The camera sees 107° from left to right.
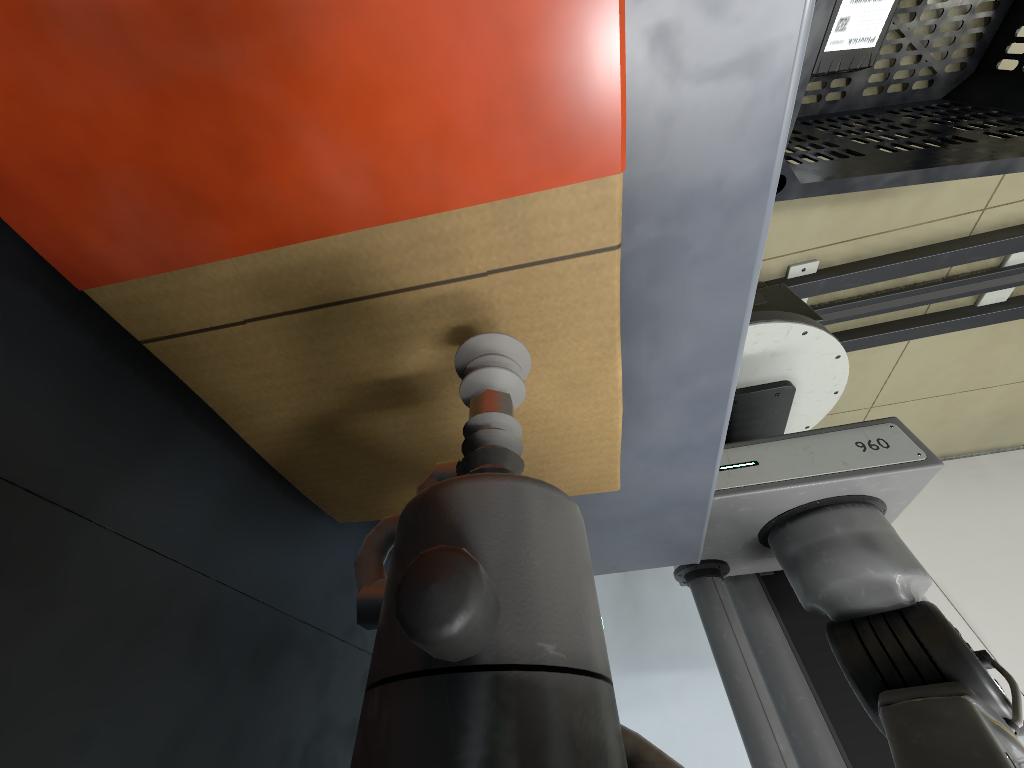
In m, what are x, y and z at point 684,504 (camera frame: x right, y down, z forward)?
(0.150, 0.105, 0.334)

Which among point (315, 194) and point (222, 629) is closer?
point (315, 194)

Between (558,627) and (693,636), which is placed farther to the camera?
(693,636)

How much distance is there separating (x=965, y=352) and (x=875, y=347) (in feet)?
0.858

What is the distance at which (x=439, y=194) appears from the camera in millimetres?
116

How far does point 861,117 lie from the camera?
60.2 cm

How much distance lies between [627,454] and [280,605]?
237 mm

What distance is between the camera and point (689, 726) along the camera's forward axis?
1.045 meters

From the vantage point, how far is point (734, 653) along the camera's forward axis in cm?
54.2

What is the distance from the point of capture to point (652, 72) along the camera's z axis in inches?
5.19

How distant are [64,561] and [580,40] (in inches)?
9.06

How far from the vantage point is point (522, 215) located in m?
0.122

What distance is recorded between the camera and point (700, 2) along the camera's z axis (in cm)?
12.0

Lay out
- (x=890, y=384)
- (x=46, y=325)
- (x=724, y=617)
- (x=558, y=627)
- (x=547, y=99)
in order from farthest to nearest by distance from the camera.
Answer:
1. (x=890, y=384)
2. (x=724, y=617)
3. (x=46, y=325)
4. (x=547, y=99)
5. (x=558, y=627)

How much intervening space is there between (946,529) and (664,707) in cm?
105.9

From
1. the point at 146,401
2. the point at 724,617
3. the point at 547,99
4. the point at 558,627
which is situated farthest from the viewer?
the point at 724,617

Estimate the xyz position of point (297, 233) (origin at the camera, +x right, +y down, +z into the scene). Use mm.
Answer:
(-69, -48, 123)

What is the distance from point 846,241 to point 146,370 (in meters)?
1.115

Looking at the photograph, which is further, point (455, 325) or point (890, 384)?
point (890, 384)

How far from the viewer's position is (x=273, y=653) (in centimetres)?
20.7

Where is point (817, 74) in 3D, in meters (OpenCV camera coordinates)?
(0.471, -0.477, 0.591)

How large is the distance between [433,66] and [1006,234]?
1250 millimetres

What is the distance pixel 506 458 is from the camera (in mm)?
91
